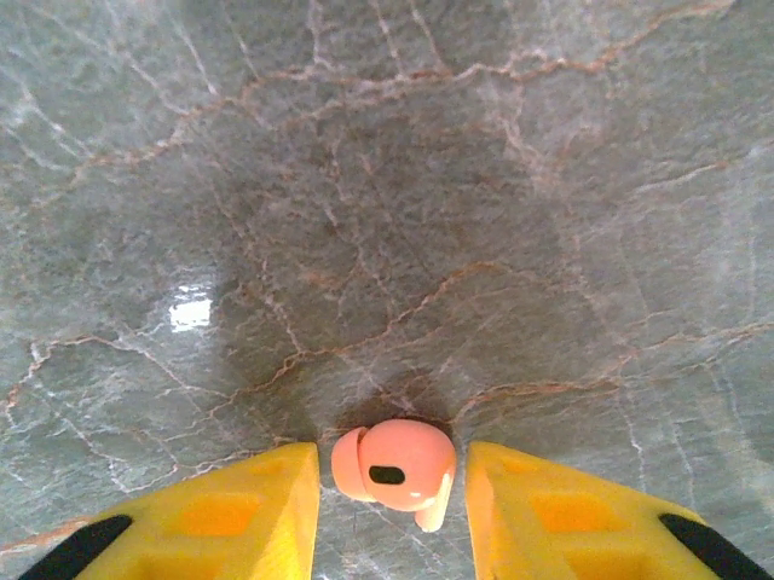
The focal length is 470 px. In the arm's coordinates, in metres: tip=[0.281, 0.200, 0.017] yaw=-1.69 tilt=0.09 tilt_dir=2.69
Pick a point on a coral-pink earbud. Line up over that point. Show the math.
Coral-pink earbud: at (396, 464)
Spot straight below the gripper: (393, 463)
Offset right in the image ~ 0.001 m
Offset up in the image ~ 0.010 m
Image right, in the arm's axes = (cos(yaw), sin(yaw)) = (cos(-1.69), sin(-1.69)) = (-0.119, -0.993)
Image up, in the arm's axes = (-sin(yaw), cos(yaw)) = (0.993, -0.119)
Move = offset right * image right + offset up * image up = 0.001 * (-0.119, -0.993) + 0.010 * (0.993, -0.119) = (0.010, -0.002) m
Goal = tip + move = (0.281, 0.200) + (0.010, -0.002) = (0.291, 0.198) m
Distance to move = sqrt(0.010**2 + (-0.002)**2) = 0.010 m
Lined up already (within 0.02 m)? 0.010 < 0.02, so yes
